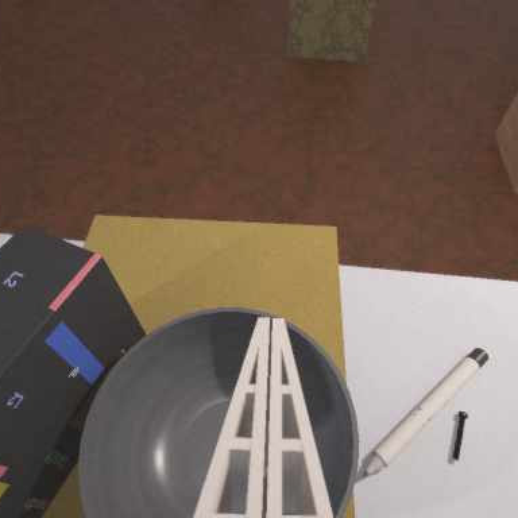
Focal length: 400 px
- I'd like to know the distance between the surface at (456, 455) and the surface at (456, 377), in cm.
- 5.0 cm.
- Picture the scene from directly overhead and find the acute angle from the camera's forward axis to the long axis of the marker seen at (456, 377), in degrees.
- 53°.
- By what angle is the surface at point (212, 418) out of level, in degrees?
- 0°.
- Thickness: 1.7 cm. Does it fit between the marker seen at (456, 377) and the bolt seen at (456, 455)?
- Nope.
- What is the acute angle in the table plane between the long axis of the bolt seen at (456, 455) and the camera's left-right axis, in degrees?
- 64°.
